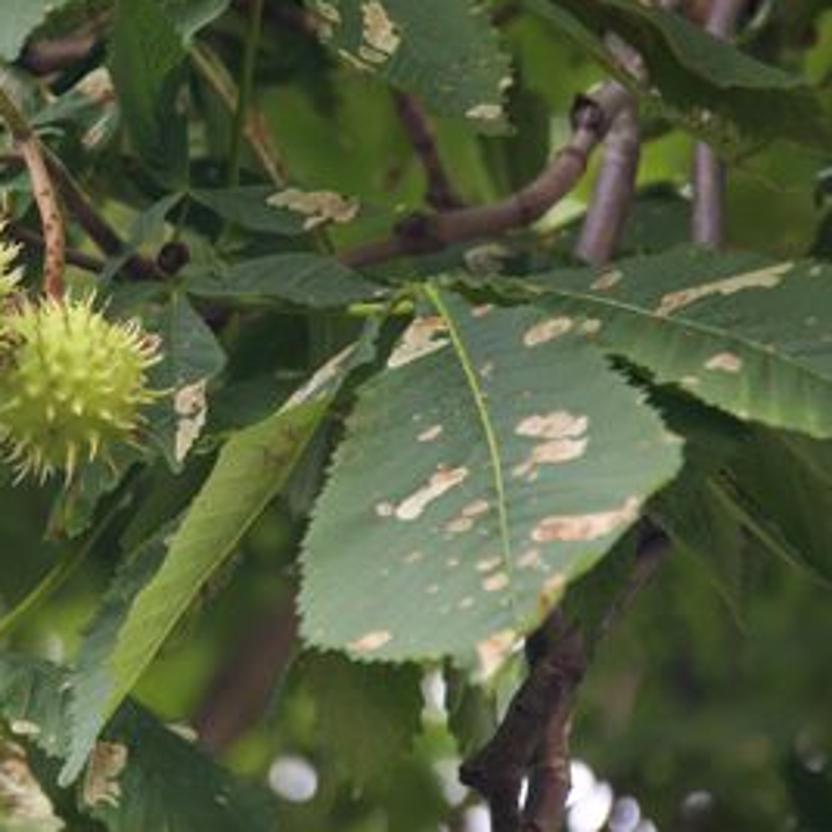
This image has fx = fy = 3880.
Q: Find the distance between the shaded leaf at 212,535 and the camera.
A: around 36.4 inches
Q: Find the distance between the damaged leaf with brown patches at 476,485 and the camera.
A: around 35.4 inches
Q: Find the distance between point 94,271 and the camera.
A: around 42.5 inches
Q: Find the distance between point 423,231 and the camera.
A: around 46.2 inches
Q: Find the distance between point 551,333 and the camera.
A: around 37.4 inches
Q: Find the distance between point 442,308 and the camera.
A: around 38.5 inches
